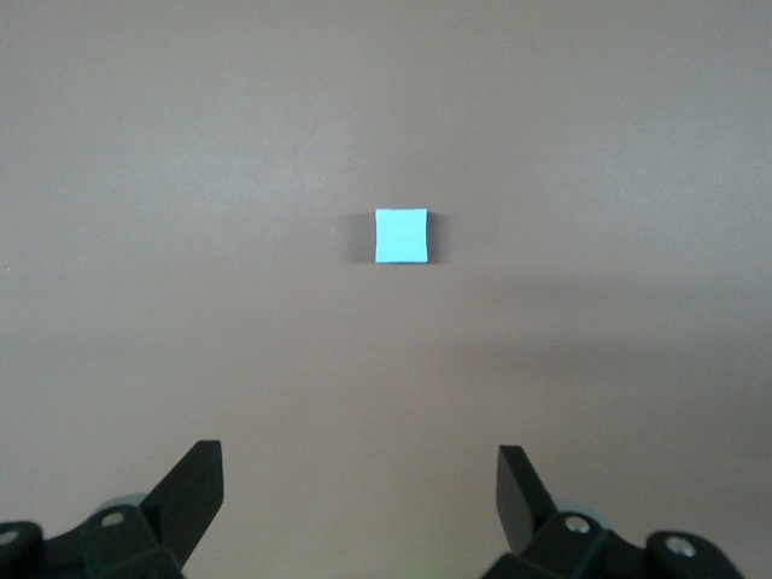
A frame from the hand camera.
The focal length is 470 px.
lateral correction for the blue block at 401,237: Right.
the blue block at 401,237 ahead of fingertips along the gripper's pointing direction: 15.0 in.
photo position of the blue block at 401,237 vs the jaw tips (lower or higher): Higher.
